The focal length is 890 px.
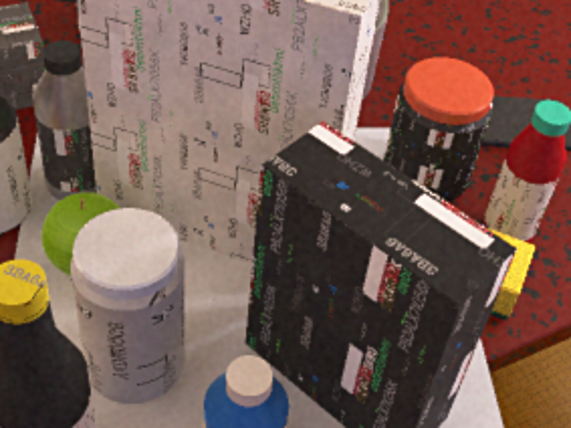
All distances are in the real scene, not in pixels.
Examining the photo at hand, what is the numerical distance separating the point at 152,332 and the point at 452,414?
250 mm

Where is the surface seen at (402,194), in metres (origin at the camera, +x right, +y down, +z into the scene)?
(0.075, -0.013, 0.573)

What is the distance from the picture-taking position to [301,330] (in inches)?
25.92

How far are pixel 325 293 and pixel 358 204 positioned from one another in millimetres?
77

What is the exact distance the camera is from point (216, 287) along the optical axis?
77.0 centimetres

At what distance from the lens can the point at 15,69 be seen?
86.3 cm

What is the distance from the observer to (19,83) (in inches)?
34.51

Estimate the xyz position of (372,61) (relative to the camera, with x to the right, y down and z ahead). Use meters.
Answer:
(0.090, -0.158, 0.916)

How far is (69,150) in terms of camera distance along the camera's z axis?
771 mm

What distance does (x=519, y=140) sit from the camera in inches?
29.71

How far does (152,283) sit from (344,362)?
0.151 m

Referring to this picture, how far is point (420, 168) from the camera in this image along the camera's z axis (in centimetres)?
81.9

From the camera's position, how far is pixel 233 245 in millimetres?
780

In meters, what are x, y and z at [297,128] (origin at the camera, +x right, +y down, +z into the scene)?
(0.009, -0.063, 0.656)

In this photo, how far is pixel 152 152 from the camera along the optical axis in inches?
28.85
